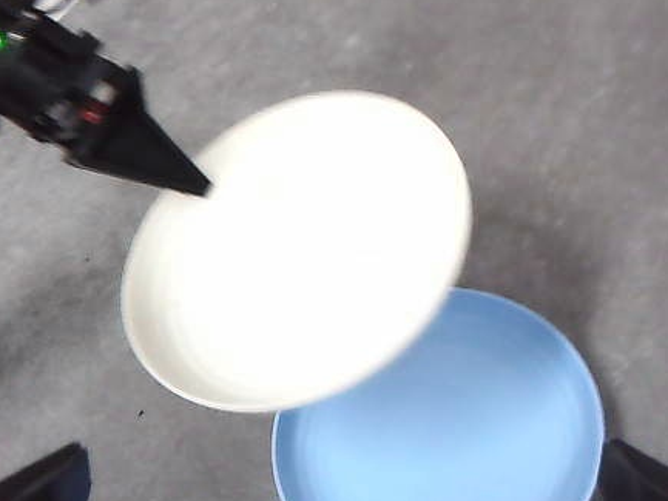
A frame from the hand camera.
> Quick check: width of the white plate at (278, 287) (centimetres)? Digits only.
19.2
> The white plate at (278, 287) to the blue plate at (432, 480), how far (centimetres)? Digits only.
15.2
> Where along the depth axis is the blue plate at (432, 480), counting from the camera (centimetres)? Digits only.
42.3
